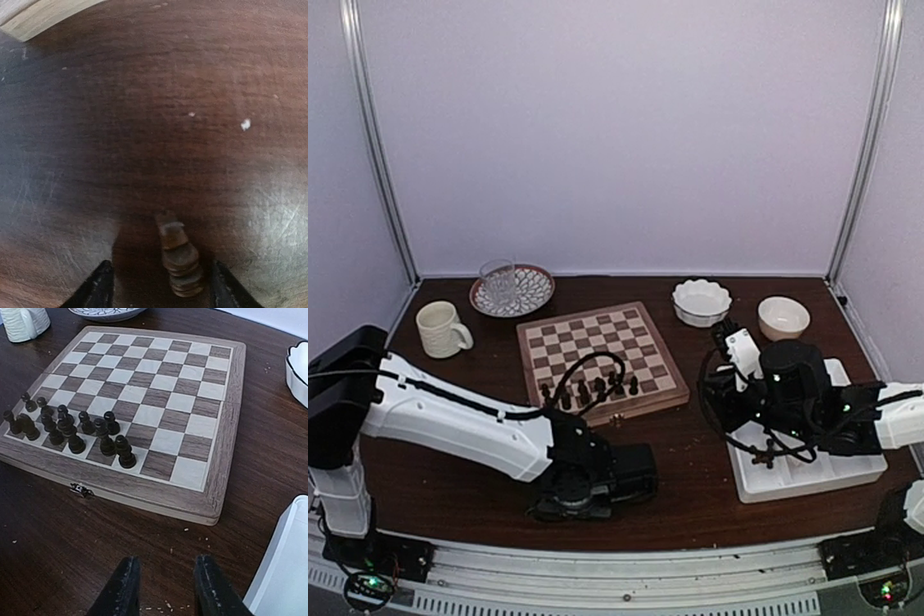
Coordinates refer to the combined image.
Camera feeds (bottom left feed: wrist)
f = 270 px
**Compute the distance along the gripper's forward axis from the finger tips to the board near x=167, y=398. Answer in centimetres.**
24.3

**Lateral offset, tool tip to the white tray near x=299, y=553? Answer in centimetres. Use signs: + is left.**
-13.1

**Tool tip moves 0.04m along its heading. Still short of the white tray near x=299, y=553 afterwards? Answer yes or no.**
yes

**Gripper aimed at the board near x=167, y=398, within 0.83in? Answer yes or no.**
yes

